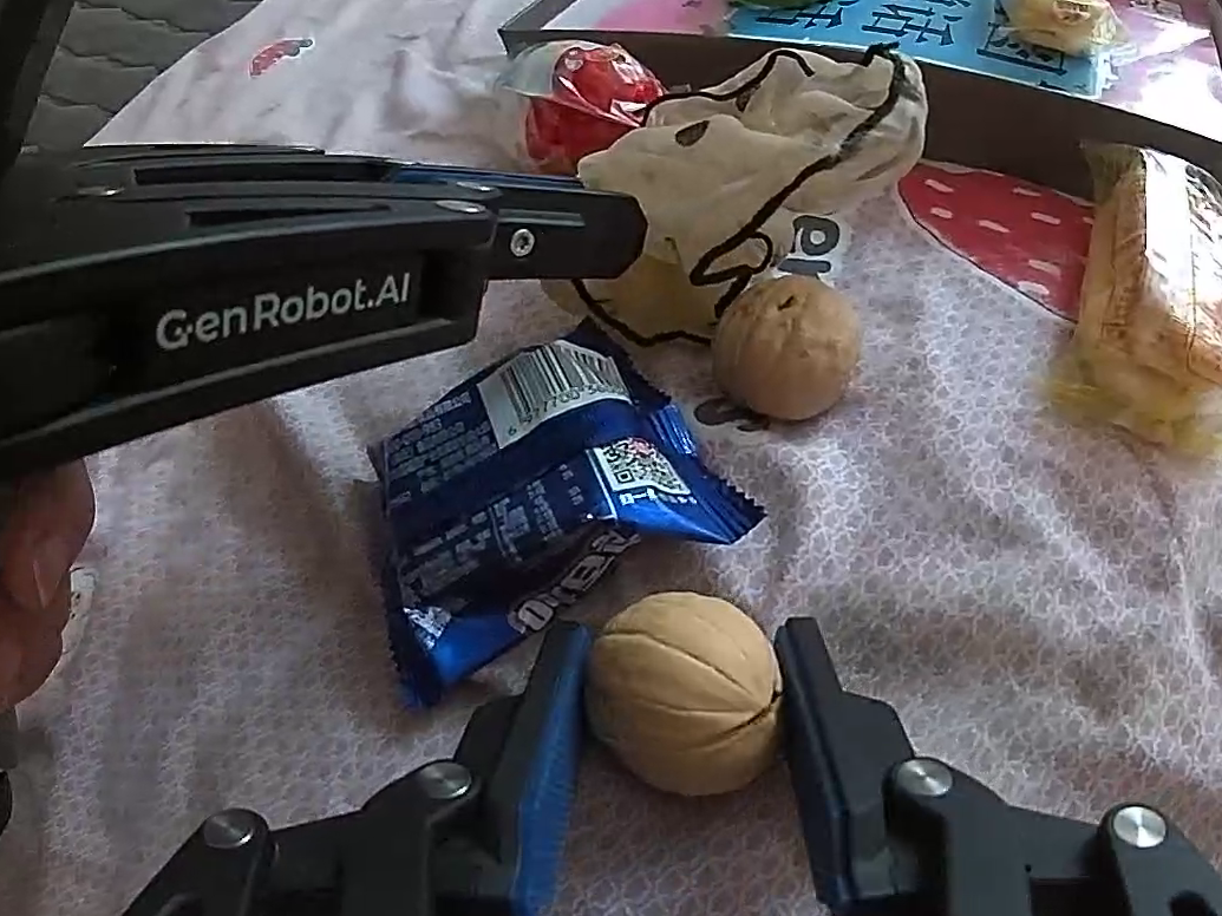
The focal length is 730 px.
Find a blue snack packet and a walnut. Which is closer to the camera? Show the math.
Blue snack packet: at (541, 504), depth ≈ 12.9 cm
Walnut: at (688, 711), depth ≈ 9.9 cm
Compare the depths: 9.9 < 12.9
Closer: walnut
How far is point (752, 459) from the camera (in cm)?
14.9
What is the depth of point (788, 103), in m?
0.15
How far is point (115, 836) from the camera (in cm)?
11.5
